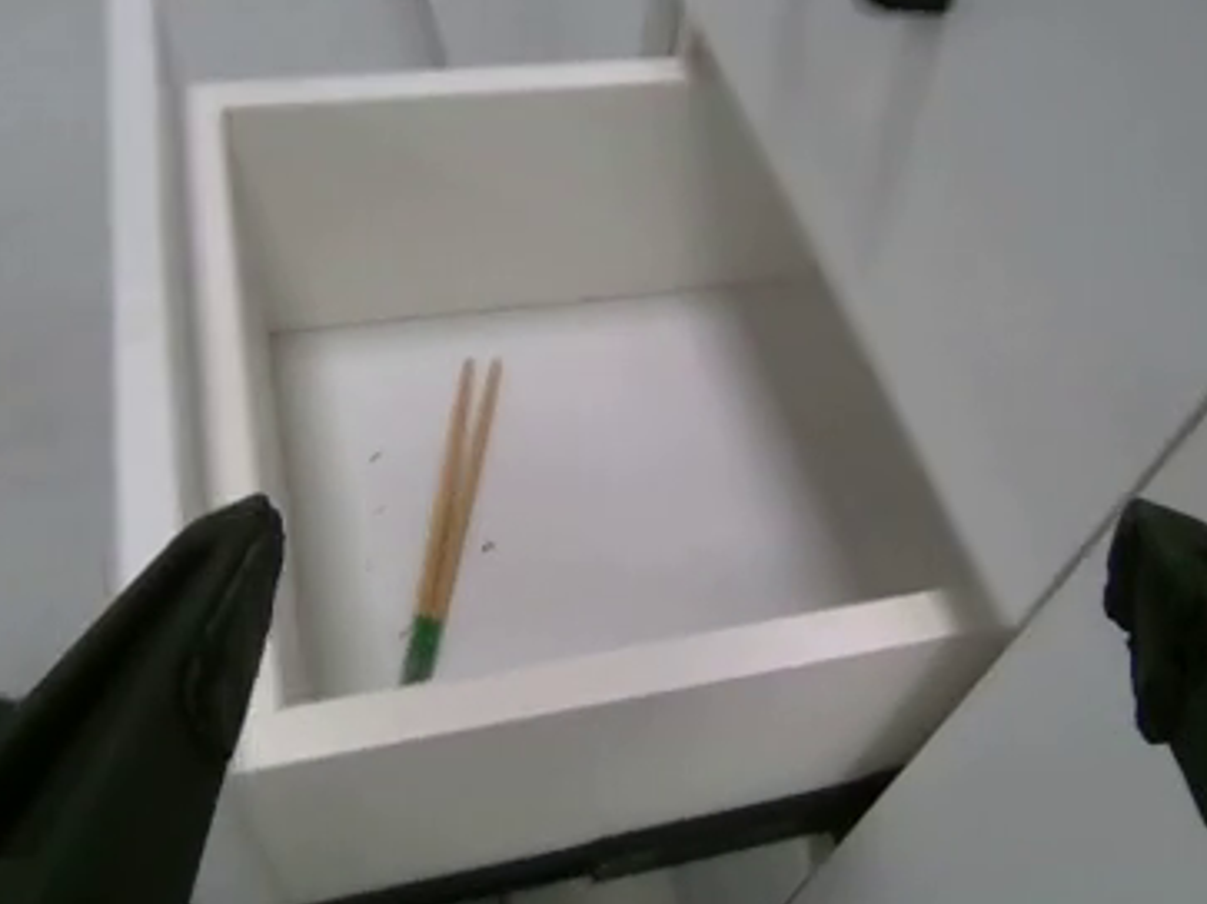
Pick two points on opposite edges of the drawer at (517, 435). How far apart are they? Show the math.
Actual span ≈ 33.4 cm
Endpoints: (433, 75), (611, 833)
Span in the image = √((611 − 433)² + (833 − 75)²) = 779 px
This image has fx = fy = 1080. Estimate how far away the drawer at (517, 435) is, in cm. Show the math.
Distance = focal length × actual span ÷ span in the image = 1080 × 33.4 ÷ 779 = 46.3 cm
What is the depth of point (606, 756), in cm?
35.3
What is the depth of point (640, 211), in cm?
54.7
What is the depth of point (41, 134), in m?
1.110
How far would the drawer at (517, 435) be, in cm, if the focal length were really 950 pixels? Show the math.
Distance = focal length × actual span ÷ span in the image = 950 × 33.4 ÷ 779 = 40.7 cm
